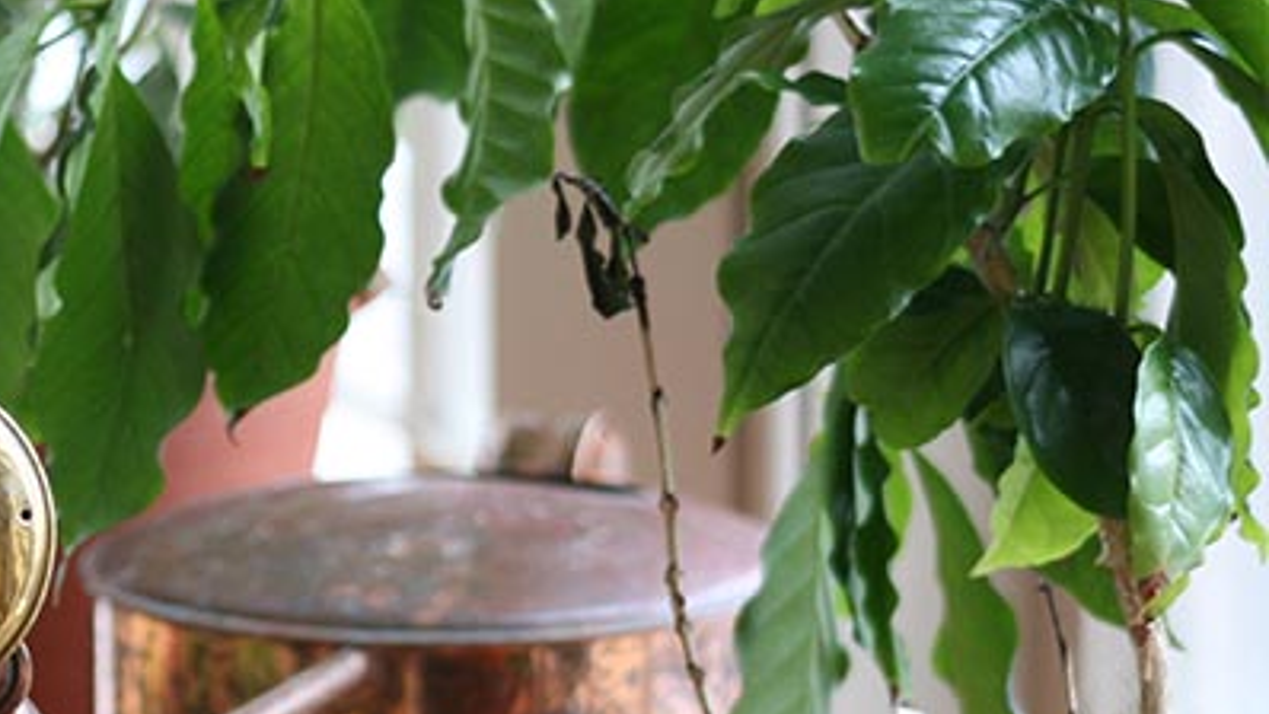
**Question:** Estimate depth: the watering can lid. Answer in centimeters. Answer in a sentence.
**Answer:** I'd say 165cm.

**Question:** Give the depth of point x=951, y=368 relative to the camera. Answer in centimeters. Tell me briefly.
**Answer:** Depth: 139cm.

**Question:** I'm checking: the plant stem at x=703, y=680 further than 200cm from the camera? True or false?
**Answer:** False

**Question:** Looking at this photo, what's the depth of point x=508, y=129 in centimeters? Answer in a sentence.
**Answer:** It's roughly 149cm from the lens.

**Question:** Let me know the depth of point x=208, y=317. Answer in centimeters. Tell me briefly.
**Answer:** About 150cm.

